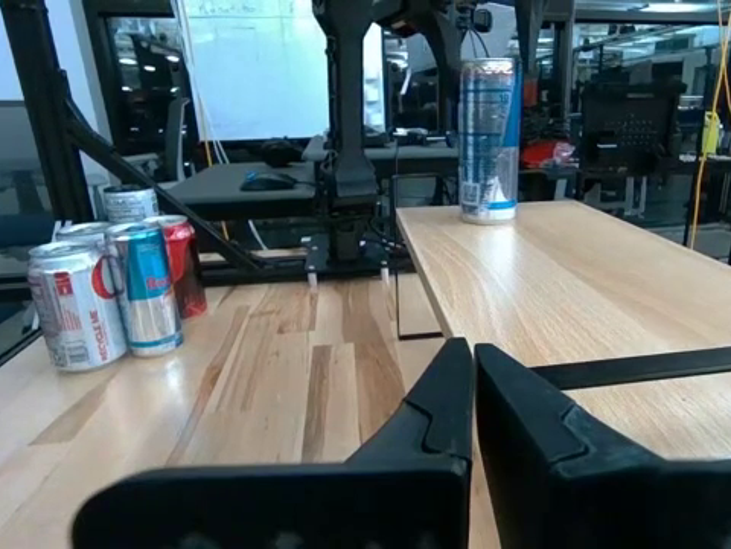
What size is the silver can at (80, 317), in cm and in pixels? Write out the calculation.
Physical span ≈ 12.6 cm
Edges: (59, 243), (95, 368)
Span in pixels = √((95 - 59)² + (368 - 243)²) = 130 px
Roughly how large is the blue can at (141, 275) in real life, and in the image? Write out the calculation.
Physical span ≈ 14.0 cm
Edges: (131, 223), (158, 355)
Span in pixels = √((158 - 131)² + (355 - 223)²) = 135 px
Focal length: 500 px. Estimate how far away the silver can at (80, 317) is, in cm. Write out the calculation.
Distance = focal length × physical span / span in pixels = 500 × 12.6 / 130 = 48.5 cm
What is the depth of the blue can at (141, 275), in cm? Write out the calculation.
Distance = focal length × physical span / span in pixels = 500 × 14.0 / 135 = 51.9 cm
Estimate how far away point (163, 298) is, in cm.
52.1
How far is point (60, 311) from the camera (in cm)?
45.9
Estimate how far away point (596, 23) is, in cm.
366.6
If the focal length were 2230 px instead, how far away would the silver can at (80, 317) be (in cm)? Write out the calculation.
Distance = focal length × physical span / span in pixels = 2230 × 12.6 / 130 = 216.1 cm
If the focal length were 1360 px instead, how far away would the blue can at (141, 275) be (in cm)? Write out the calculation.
Distance = focal length × physical span / span in pixels = 1360 × 14.0 / 135 = 141.0 cm
